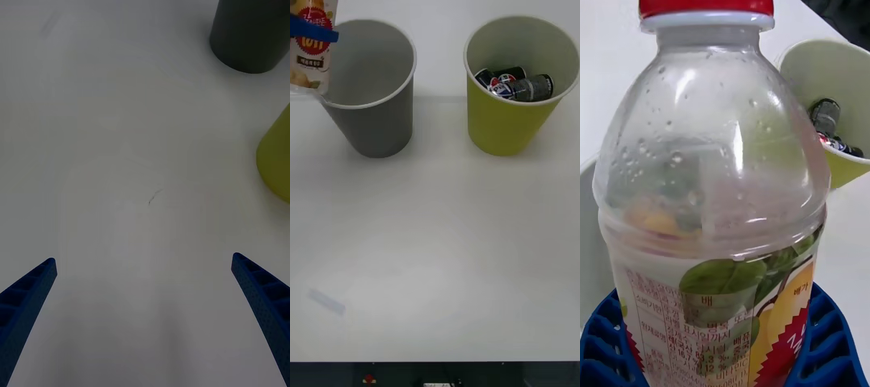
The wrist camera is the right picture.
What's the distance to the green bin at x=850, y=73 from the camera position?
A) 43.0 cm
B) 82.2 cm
A)
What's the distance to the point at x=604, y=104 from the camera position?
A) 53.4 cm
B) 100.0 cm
A)
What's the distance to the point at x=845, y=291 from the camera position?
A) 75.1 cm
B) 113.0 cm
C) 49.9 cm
C)
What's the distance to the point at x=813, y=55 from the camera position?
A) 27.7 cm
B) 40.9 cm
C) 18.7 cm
B)
